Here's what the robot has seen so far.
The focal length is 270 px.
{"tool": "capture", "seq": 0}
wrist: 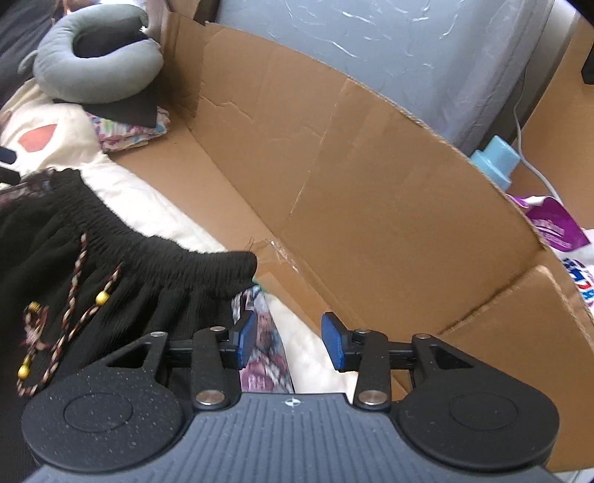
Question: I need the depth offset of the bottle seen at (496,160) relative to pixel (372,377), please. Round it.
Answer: ~15 cm

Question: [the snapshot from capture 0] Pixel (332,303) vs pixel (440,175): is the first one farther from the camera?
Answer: Yes

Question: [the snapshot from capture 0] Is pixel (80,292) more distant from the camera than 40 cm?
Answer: No

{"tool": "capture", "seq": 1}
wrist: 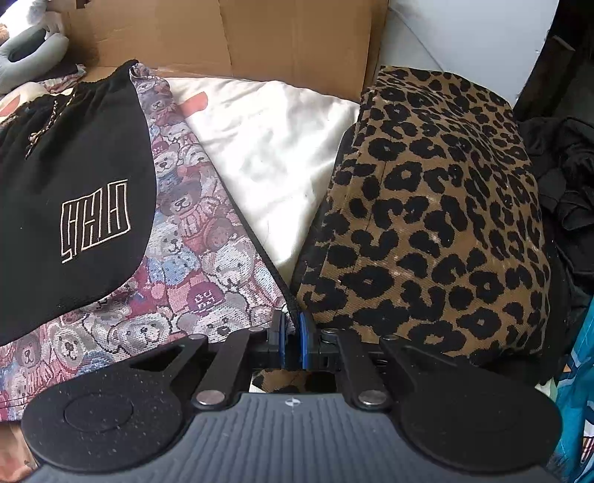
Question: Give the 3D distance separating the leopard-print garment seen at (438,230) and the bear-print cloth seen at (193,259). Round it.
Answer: ~16 cm

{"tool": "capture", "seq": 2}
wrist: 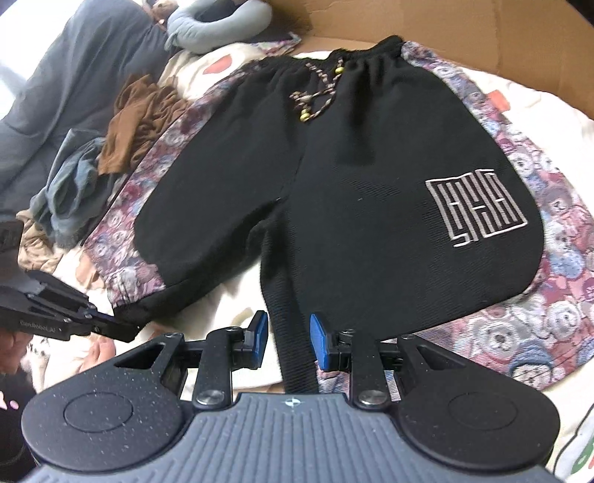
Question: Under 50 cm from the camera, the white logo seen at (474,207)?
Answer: Yes

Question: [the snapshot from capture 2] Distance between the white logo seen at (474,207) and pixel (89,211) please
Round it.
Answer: ~63 cm

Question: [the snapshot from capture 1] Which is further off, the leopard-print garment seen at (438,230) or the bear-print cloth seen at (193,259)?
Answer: The bear-print cloth

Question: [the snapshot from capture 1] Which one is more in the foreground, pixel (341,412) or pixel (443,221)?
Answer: Pixel (341,412)

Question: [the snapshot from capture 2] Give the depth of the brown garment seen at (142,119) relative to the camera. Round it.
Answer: ~46 cm

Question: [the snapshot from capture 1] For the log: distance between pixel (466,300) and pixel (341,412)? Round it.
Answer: ~13 cm

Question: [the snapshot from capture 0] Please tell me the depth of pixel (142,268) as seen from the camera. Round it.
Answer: ~22 cm

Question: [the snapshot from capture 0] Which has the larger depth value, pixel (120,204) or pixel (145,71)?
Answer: Pixel (145,71)

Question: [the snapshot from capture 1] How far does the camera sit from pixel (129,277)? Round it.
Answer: ~18 cm

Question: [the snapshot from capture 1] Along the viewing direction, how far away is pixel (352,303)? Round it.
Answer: ~16 cm

